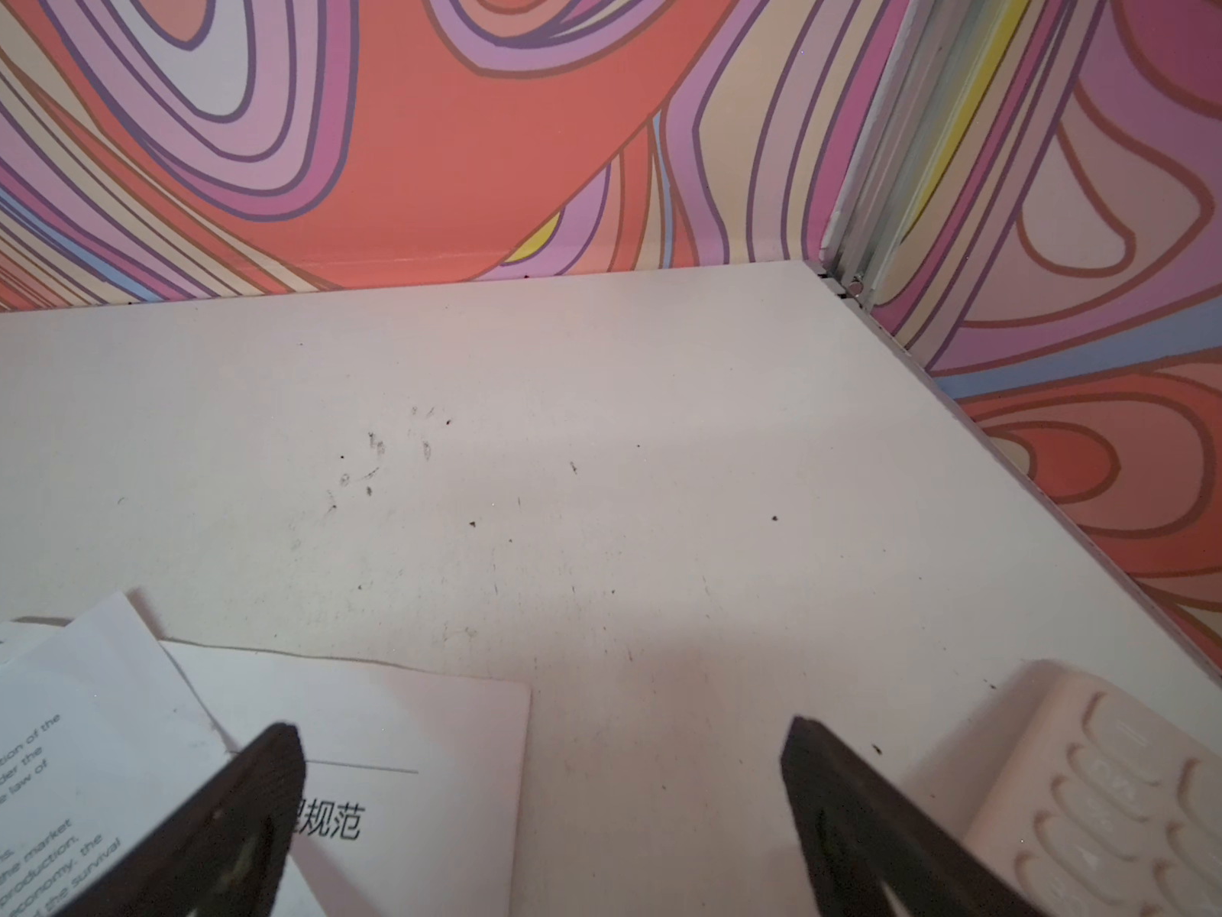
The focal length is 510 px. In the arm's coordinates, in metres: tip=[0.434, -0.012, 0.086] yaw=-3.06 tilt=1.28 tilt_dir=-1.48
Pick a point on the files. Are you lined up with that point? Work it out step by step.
Files: at (28, 753)
Where the gripper would land if it went straight down: (536, 853)
Error right in the image ≈ -0.164 m
Error up in the image ≈ 0.026 m
Image right, in the arm's axes = (cos(yaw), sin(yaw)) = (cos(-3.06), sin(-3.06)) = (-0.997, -0.082)
Image up, in the arm's axes = (-sin(yaw), cos(yaw)) = (0.082, -0.997)
Move = error right * image right + error up * image up = -0.164 * (-0.997, -0.082) + 0.026 * (0.082, -0.997) = (0.166, -0.012) m
Goal = tip + move = (0.434, -0.012) + (0.166, -0.012) = (0.600, -0.024) m
Length of the move = sqrt(0.166^2 + (-0.012)^2) = 0.166 m
Lined up (within 0.02 m)? 0.166 >= 0.02, so no
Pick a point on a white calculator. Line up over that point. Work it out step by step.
White calculator: at (1142, 792)
Where the gripper would land if it went straight down: (536, 853)
Error right in the image ≈ 0.164 m
Error up in the image ≈ 0.009 m
Image right, in the arm's axes = (cos(yaw), sin(yaw)) = (cos(-3.06), sin(-3.06)) = (-0.997, -0.082)
Image up, in the arm's axes = (-sin(yaw), cos(yaw)) = (0.082, -0.997)
Move = error right * image right + error up * image up = 0.164 * (-0.997, -0.082) + 0.009 * (0.082, -0.997) = (-0.163, -0.022) m
Goal = tip + move = (0.434, -0.012) + (-0.163, -0.022) = (0.271, -0.034) m
Length of the move = sqrt((-0.163)^2 + (-0.022)^2) = 0.164 m
Lined up before moving (within 0.02 m)? 0.164 >= 0.02, so no
